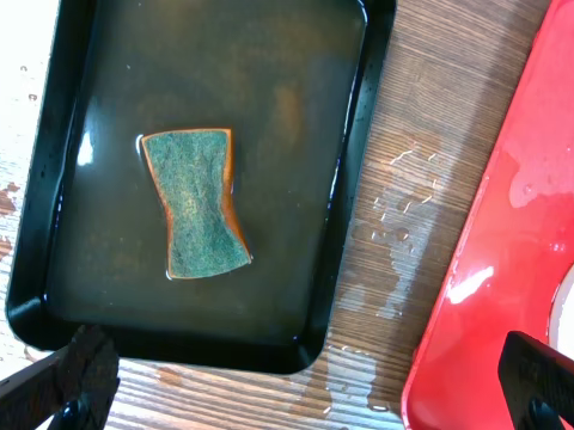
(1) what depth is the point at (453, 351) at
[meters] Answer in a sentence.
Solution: The depth of the point at (453, 351) is 0.314m.
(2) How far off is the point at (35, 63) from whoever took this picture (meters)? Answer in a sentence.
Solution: The point at (35, 63) is at a depth of 0.247m.
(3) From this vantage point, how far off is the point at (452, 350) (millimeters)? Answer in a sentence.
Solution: The z-distance from the camera to the point at (452, 350) is 314mm.
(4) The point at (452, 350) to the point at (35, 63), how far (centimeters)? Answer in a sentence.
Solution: From the point at (452, 350) to the point at (35, 63) it is 36.5cm.
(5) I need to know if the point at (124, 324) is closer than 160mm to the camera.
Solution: no
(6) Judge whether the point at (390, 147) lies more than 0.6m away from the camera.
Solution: no
